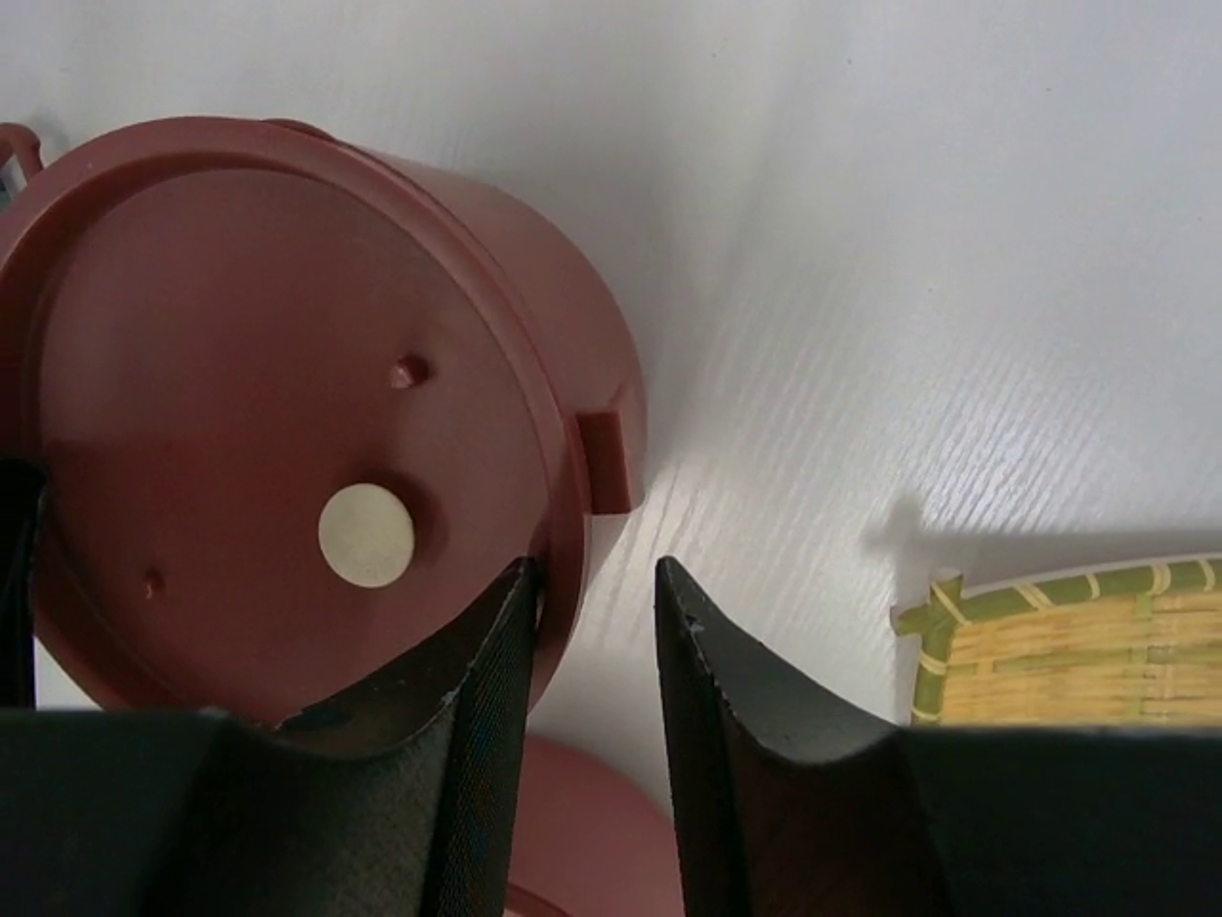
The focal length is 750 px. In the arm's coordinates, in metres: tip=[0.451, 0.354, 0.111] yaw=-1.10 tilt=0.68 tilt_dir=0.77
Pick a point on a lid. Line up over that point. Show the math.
Lid: pixel (256, 386)
Spot straight below the gripper: (592, 566)
Error right in the image ≈ -0.073 m
Error up in the image ≈ 0.034 m
Image right, in the arm's axes = (cos(yaw), sin(yaw)) = (cos(-1.10), sin(-1.10)) = (0.454, -0.891)
Image up, in the arm's axes = (-sin(yaw), cos(yaw)) = (0.891, 0.454)
Move = error right × image right + error up × image up = -0.073 × (0.454, -0.891) + 0.034 × (0.891, 0.454) = (-0.003, 0.080) m
Goal = tip + move = (0.451, 0.354) + (-0.003, 0.080) = (0.448, 0.434) m
Length of the move = √((-0.003)² + 0.080²) = 0.080 m
Lined up before the move (within 0.02 m)? 0.080 ≥ 0.02, so no
